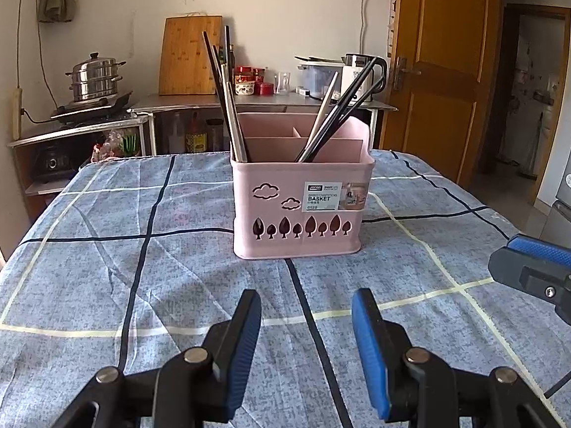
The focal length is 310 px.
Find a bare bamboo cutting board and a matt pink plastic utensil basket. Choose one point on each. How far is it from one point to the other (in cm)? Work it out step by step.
Bare bamboo cutting board: at (186, 73), depth ≈ 133.6 cm
Matt pink plastic utensil basket: at (293, 210), depth ≈ 30.9 cm
Offset in the image plane ≈ 93.4 cm
Depth offset = 133.6 − 30.9 = 102.7 cm
Straight-line distance = √(offset in the image plane² + depth offset²) = √(93.4² + 102.7²) = 138.8 cm
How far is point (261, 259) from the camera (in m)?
0.326
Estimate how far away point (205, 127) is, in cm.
145.6
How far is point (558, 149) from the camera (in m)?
1.956
